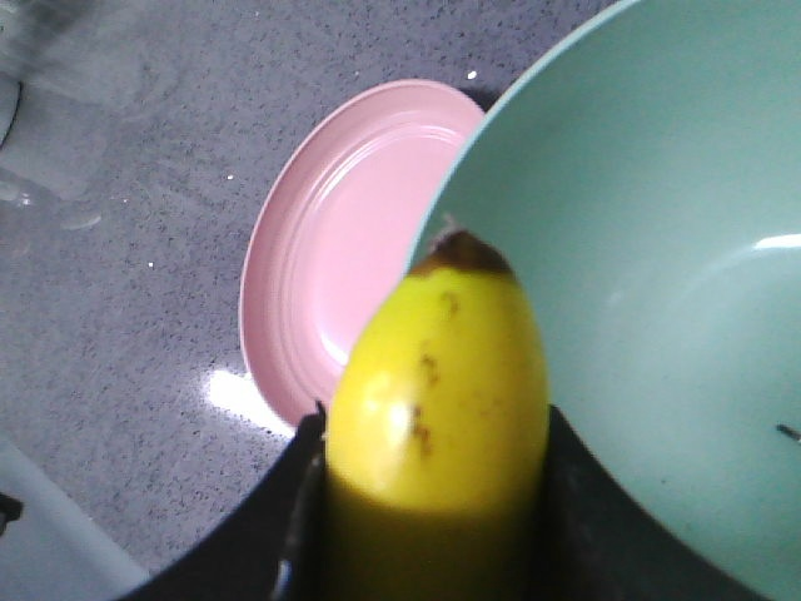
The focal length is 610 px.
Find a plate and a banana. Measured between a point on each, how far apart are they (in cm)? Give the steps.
Plate: pixel (352, 197), depth ≈ 37.5 cm
Banana: pixel (438, 432), depth ≈ 7.9 cm
Gap in the image plane ≈ 8.3 cm
Depth gap = 37.5 - 7.9 = 29.6 cm
Distance = sqrt(gap in the image plane^2 + depth gap^2) = sqrt(8.3^2 + 29.6^2) = 30.7 cm
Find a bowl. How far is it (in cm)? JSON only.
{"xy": [630, 174], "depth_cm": 21.6}
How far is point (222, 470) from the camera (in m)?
0.392
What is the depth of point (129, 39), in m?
0.732
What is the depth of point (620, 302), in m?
0.234
